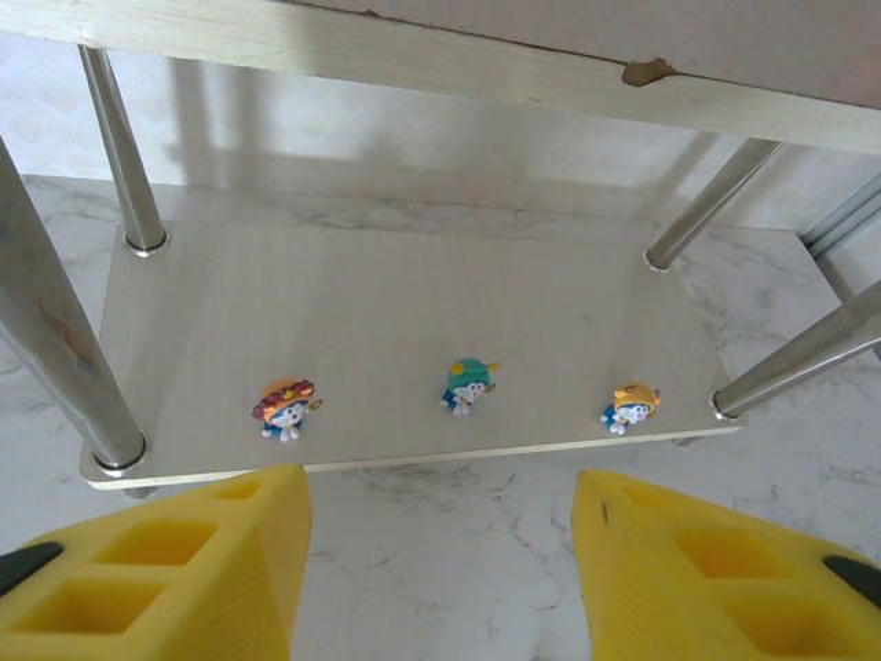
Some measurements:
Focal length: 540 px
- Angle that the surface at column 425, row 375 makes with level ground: 0°
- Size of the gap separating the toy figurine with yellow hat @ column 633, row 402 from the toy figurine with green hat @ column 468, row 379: 9.2 cm
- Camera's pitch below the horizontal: 54°
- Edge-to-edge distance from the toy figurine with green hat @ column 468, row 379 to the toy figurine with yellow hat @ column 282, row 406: 8.5 cm
